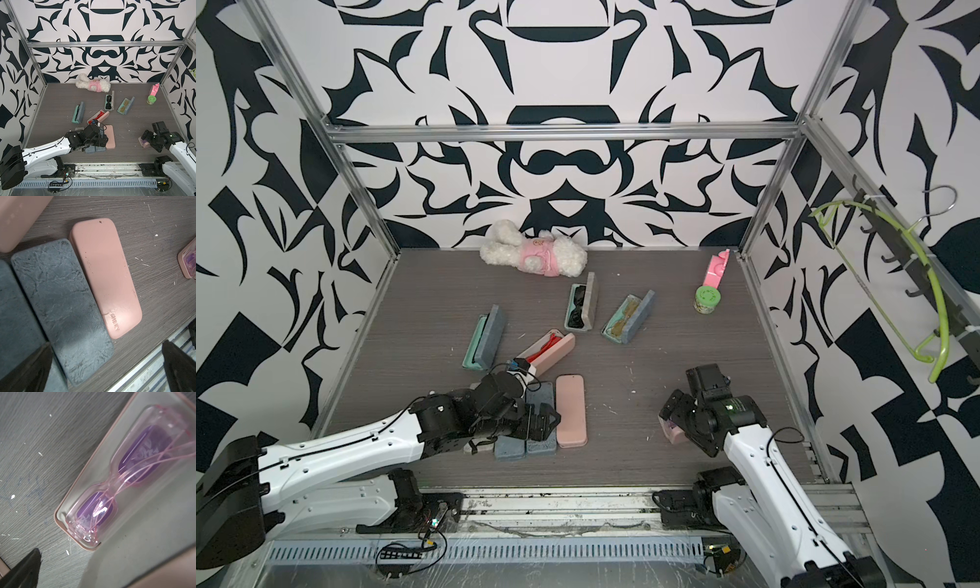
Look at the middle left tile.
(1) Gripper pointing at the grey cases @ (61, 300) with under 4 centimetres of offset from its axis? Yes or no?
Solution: No.
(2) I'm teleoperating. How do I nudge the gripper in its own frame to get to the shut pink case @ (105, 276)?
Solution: Right: 0.0 centimetres, up: 2.3 centimetres, forward: 8.7 centimetres.
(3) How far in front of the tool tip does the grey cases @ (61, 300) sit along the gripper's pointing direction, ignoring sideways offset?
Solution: 4.8 centimetres.
